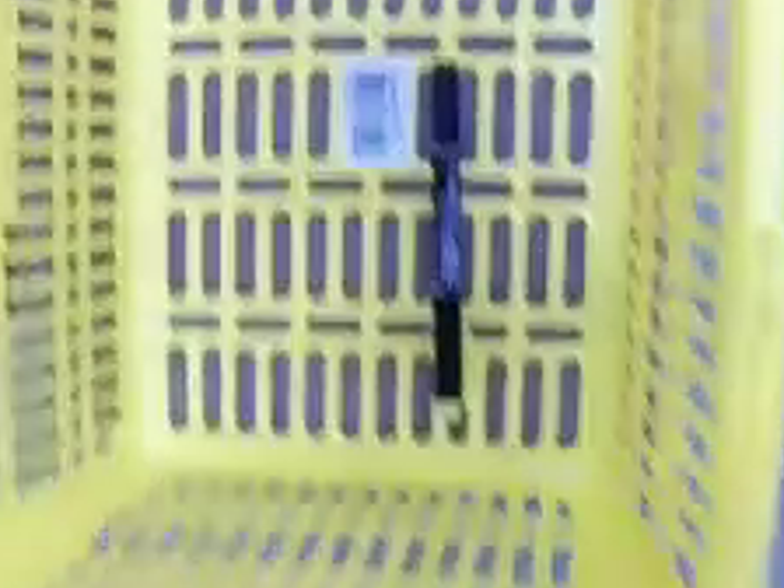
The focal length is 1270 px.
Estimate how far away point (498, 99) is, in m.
0.45
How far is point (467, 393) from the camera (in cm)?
47.6
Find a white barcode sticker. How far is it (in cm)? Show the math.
Position in the image: (379, 82)
Opposite edges: (378, 61), (378, 166)
Apparent size = 166 - 61 = 105 px
Physical size ≈ 3.9 cm
Distance from the camera = focal length × physical size / apparent size = 1270 × 3.9 / 105 = 47.2 cm
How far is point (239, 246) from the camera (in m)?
0.48
